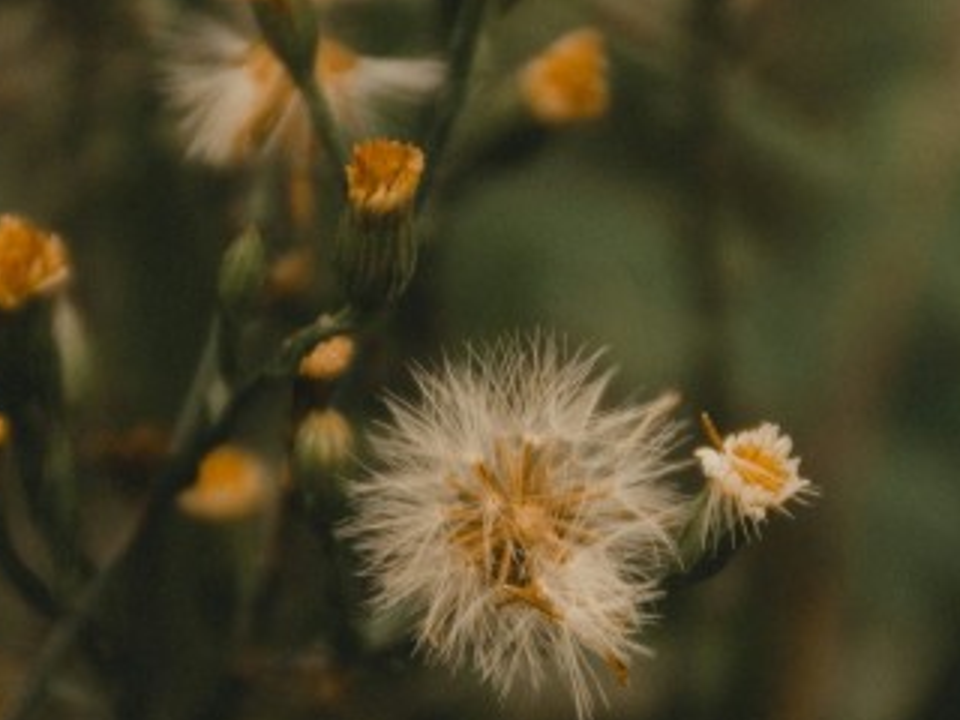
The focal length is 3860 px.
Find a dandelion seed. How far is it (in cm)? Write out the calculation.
Location: (520, 517)
Opposite edges: (481, 355), (580, 718)
Apparent size = sqrt((580 - 481)^2 + (718 - 355)^2) = 376 px
Actual size: about 1.8 cm
Distance from the camera = focal length * actual size / apparent size = 3860 * 1.8 / 376 = 18.5 cm
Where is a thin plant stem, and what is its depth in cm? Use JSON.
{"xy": [460, 55], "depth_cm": 18.2}
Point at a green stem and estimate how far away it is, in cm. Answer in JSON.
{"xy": [139, 532], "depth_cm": 18.7}
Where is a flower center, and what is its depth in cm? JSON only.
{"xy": [517, 520], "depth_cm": 18.7}
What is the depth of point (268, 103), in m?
0.199
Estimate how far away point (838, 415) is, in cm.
25.1
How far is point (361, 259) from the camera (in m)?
0.175
